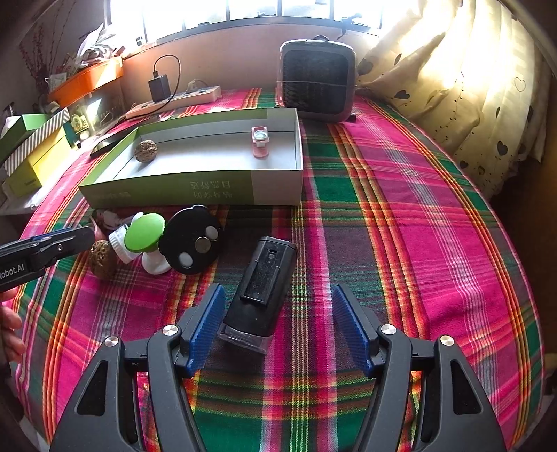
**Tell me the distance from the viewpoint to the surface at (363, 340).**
6.8 cm.

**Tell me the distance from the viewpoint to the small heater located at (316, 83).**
24.5 cm.

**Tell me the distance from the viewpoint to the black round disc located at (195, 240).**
13.1 cm.

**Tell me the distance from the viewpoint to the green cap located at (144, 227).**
12.4 cm.

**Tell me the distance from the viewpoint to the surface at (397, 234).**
15.4 cm.

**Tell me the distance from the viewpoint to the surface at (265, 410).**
8.3 cm.

